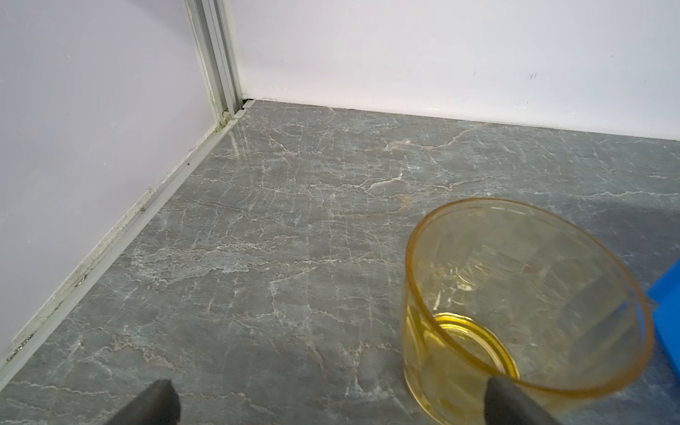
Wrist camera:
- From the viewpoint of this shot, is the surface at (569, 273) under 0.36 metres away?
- yes
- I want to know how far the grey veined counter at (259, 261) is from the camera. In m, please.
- Somewhere near 0.243 metres.
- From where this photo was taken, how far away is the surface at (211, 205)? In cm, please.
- Somewhere near 29.0 centimetres.
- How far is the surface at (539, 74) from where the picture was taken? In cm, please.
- 38.3 centimetres from the camera.
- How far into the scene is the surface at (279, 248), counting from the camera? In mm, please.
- 253 millimetres or so.
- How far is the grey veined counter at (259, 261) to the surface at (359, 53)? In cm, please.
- Straight line: 29.1 centimetres.
